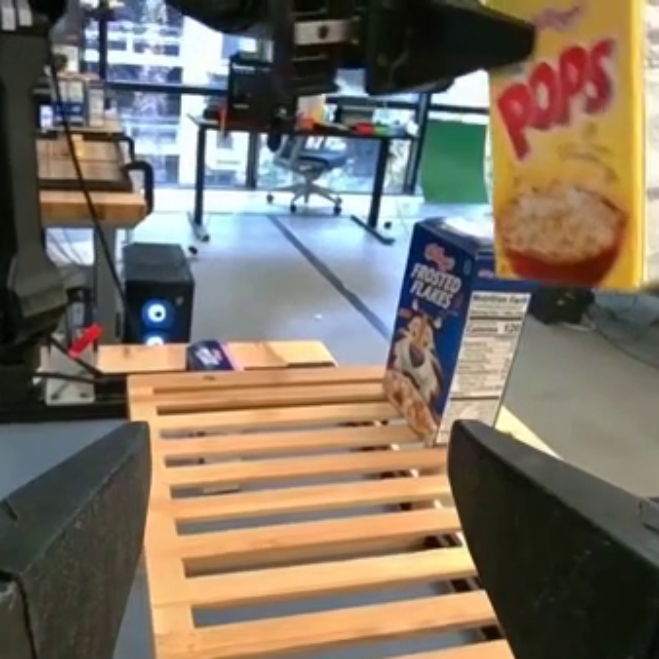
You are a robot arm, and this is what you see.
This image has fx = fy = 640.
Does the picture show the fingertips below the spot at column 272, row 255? yes
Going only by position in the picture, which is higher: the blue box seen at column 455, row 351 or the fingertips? the blue box seen at column 455, row 351
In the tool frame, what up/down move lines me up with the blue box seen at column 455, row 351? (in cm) 7.2 cm down
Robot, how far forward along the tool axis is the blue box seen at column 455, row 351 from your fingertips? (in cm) 24.0 cm
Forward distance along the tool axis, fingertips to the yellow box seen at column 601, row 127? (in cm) 13.9 cm
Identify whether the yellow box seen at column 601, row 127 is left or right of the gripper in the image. right
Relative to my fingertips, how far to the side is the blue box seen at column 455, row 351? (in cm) 10.2 cm right
